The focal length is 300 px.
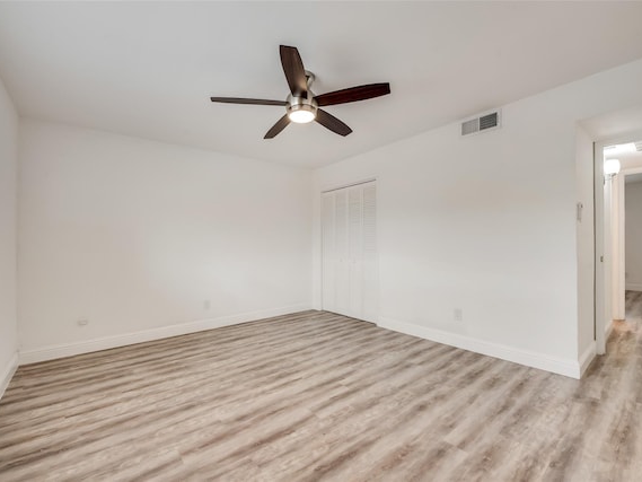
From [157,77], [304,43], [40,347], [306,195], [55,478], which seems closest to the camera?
[55,478]

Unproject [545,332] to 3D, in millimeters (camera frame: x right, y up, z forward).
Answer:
(2094, -856, 2880)

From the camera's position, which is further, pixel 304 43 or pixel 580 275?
pixel 580 275

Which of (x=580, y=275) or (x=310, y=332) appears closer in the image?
(x=580, y=275)

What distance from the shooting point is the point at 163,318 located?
12.6 ft

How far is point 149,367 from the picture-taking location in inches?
115

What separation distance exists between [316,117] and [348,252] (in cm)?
276

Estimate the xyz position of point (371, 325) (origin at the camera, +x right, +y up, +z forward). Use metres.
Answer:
(0.73, -1.23, 4.37)

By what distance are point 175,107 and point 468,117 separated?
3120mm

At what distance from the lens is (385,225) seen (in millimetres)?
4295

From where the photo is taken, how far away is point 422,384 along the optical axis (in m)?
2.59

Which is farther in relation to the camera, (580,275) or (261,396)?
(580,275)

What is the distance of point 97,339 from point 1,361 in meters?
0.97

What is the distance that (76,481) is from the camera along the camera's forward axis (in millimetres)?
1505

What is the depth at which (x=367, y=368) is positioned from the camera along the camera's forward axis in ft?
9.53

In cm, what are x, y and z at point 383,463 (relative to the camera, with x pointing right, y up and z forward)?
(34, -123, 167)

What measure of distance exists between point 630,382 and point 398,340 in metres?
1.99

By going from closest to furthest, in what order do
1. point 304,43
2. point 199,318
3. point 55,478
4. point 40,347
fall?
1. point 55,478
2. point 304,43
3. point 40,347
4. point 199,318

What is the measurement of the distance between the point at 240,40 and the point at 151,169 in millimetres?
2483

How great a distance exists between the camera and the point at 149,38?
2.00m

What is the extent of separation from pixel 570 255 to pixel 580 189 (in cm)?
65

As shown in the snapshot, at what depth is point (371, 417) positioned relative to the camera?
211cm

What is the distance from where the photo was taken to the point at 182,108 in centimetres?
301
